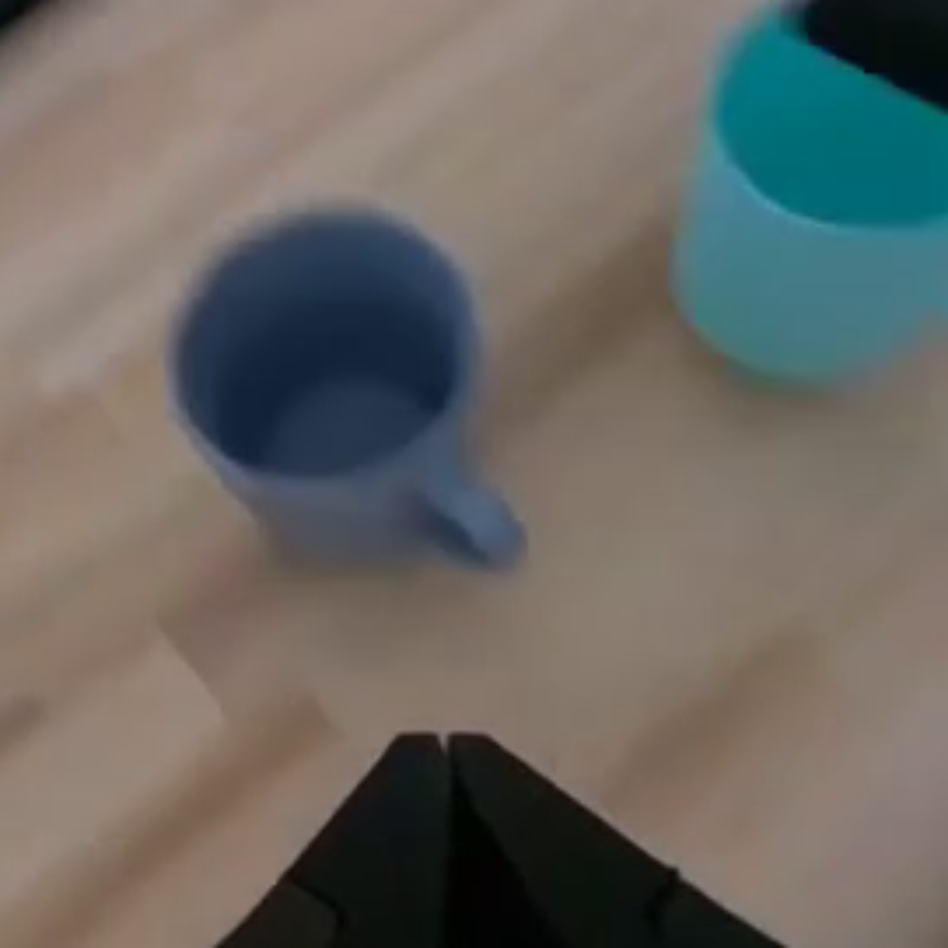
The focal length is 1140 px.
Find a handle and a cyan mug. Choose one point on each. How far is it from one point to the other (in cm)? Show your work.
Handle: at (477, 533), depth ≈ 31.1 cm
Cyan mug: at (858, 190), depth ≈ 35.4 cm
Difference in the image plane ≈ 16.8 cm
Depth difference = 35.4 - 31.1 = 4.3 cm
Total distance = sqrt(difference in the image plane^2 + depth difference^2) = sqrt(16.8^2 + 4.3^2) = 17.3 cm
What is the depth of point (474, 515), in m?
0.311
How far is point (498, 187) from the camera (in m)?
0.431
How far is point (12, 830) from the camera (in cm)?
38.8
